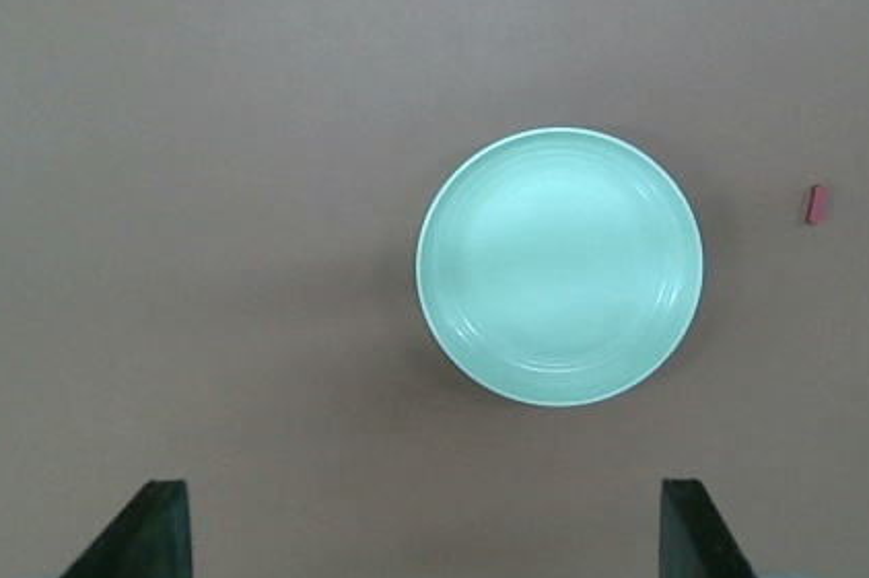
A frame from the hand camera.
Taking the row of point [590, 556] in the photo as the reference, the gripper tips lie above it.
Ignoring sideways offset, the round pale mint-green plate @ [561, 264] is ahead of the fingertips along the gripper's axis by 40.5 centimeters.
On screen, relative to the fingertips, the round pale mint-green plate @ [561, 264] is higher.
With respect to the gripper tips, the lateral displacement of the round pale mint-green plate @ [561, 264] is 6.9 centimeters right.
